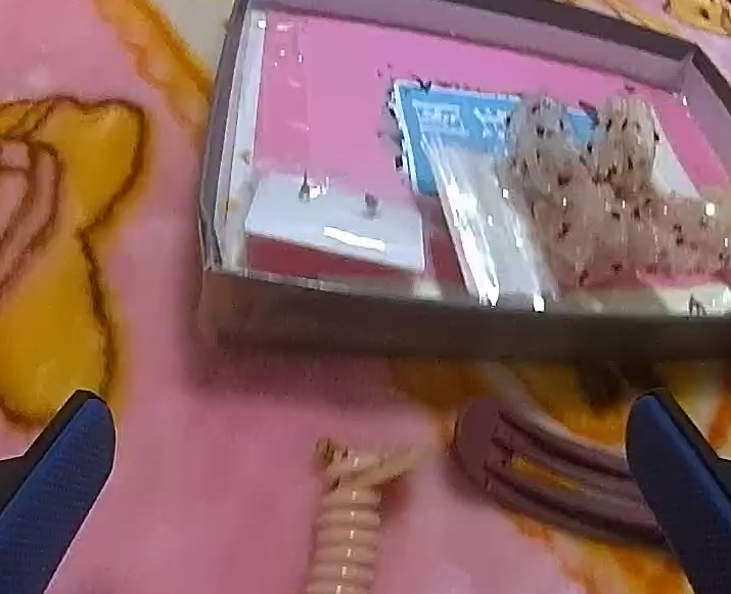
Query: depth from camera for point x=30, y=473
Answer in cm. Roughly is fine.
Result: That's 8 centimeters.
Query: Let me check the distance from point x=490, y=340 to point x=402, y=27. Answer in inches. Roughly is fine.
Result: Best guess: 9 inches.
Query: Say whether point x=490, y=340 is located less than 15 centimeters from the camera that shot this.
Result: no
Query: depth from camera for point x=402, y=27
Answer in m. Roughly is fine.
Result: It's about 0.34 meters away.
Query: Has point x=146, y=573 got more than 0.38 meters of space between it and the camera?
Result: no
